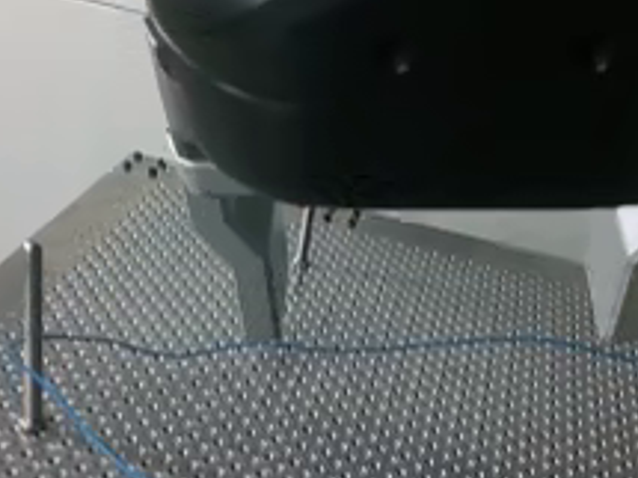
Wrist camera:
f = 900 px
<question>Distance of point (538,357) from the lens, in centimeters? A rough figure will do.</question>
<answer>Estimated at 85 cm.</answer>
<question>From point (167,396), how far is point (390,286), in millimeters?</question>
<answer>About 287 mm, straight-line.</answer>
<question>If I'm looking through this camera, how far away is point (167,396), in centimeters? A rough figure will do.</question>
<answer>The camera is 72 cm from point (167,396).</answer>
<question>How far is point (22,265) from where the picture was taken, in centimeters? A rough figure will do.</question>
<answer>Point (22,265) sits about 85 cm away.</answer>
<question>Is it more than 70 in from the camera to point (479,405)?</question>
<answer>No.</answer>
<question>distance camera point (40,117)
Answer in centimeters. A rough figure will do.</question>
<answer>I'd say 164 cm.</answer>
